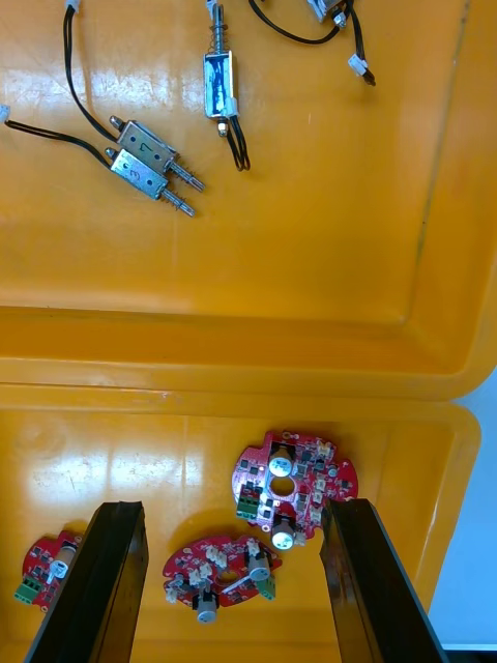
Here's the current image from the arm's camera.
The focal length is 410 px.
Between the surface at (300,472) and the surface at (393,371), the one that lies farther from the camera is the surface at (300,472).
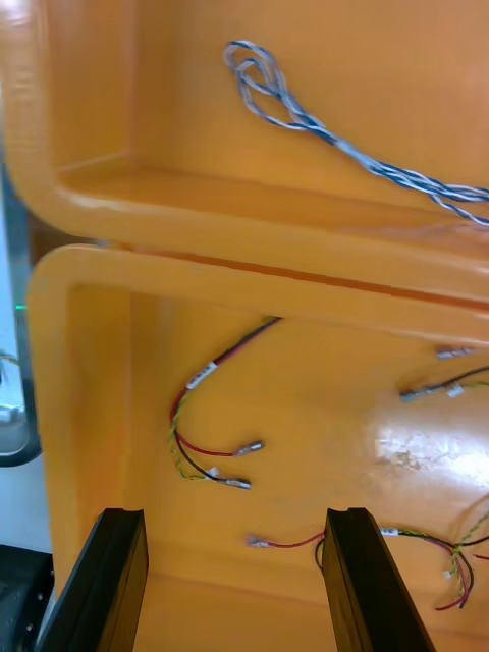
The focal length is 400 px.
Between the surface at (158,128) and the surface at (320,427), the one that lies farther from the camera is the surface at (320,427).
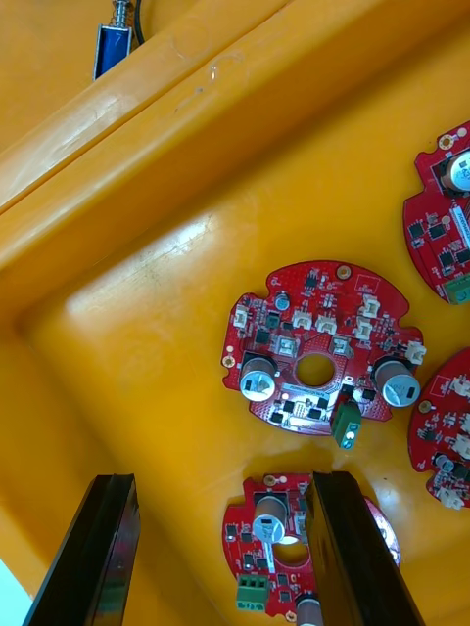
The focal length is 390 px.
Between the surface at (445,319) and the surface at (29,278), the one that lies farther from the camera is the surface at (445,319).
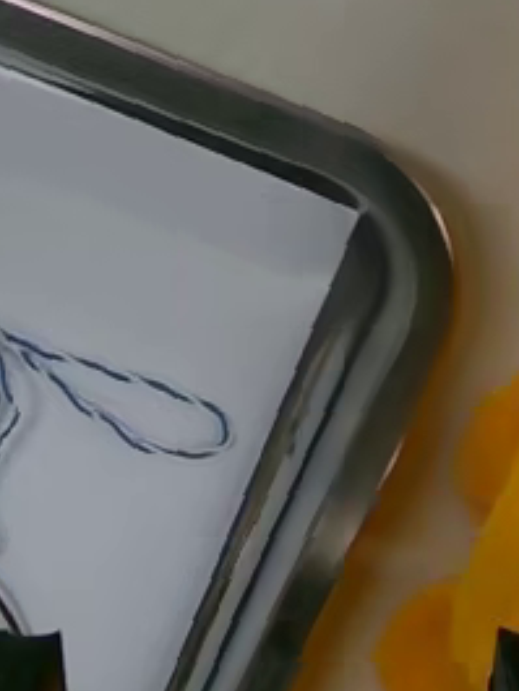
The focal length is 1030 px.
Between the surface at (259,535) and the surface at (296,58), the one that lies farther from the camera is the surface at (259,535).
